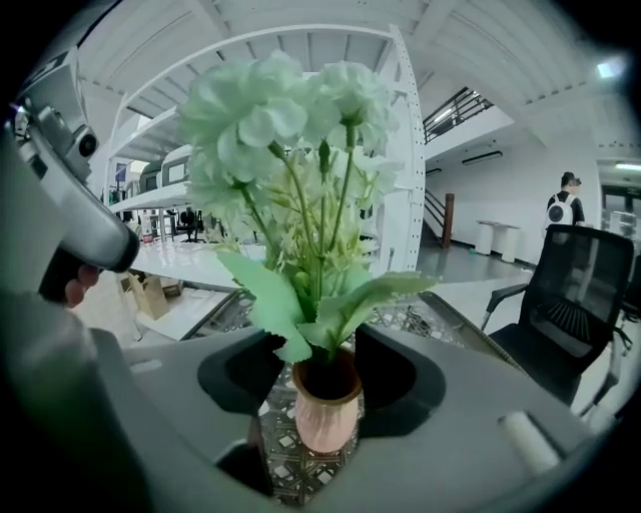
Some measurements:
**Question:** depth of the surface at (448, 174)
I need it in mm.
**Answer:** Estimated at 3321 mm.

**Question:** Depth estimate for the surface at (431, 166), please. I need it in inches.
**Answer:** Approximately 145.6 in.

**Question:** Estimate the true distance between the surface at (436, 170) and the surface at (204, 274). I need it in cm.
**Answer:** It's about 573.4 cm.

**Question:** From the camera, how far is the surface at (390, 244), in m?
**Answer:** I'd estimate 0.854 m.

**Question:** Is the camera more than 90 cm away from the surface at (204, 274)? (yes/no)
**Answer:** No

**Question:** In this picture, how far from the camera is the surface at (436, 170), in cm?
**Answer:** 369.3 cm.

